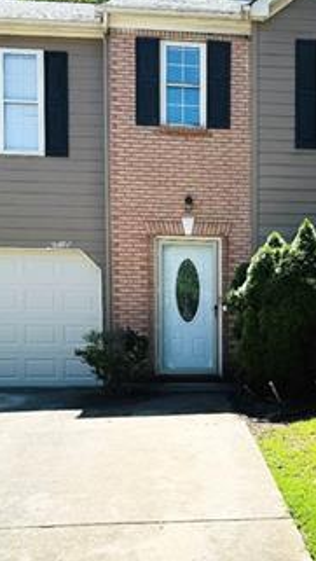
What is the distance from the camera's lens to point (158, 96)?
8.57m

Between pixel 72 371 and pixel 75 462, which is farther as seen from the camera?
pixel 72 371

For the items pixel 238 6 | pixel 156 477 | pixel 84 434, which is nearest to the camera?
pixel 156 477

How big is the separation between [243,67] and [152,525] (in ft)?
19.9

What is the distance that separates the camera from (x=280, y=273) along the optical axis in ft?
24.0

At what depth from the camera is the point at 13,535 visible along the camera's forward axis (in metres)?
4.74

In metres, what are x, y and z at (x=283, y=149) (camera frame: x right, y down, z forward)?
(1.76, -1.84, 8.63)

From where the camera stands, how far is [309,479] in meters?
5.14

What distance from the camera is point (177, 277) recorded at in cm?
912

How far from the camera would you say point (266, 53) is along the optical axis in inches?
329

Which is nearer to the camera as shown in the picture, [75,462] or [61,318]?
[75,462]

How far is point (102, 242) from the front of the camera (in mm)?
9085

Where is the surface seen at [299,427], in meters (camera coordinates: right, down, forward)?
(1.41, 1.40, 6.50)

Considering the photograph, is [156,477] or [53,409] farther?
[53,409]

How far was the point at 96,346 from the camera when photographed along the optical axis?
28.4 ft

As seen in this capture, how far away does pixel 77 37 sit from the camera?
8536mm

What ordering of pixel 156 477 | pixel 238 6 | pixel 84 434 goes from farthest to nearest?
pixel 238 6 > pixel 84 434 > pixel 156 477

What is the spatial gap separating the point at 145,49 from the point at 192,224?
2498 millimetres

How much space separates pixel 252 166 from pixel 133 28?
2.51 meters

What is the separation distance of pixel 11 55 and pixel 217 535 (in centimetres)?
676

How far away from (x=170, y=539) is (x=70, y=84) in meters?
6.21

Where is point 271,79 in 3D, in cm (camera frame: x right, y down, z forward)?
(157, -280, 844)

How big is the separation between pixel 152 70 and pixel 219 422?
4.63 m
